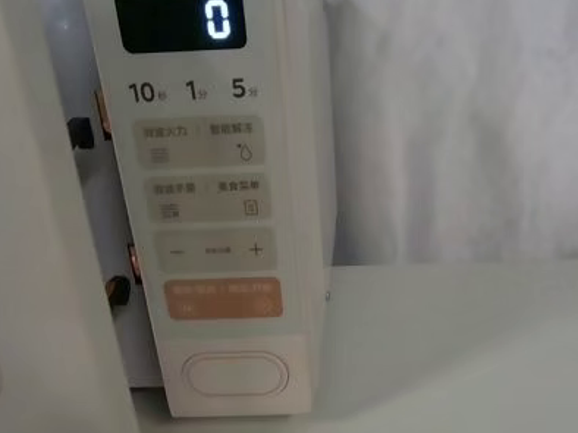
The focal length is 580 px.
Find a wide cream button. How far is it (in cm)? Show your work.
Position in the image: (236, 377)
Endpoints: (182, 374), (288, 374)
Apparent size = 288 - 182 = 106 px
Actual size ~ 5.7 cm
Depth = focal length * actual size / apparent size = 580 * 5.7 / 106 = 31.2 cm
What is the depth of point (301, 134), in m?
0.27
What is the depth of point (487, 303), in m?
0.46
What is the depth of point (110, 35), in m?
0.24
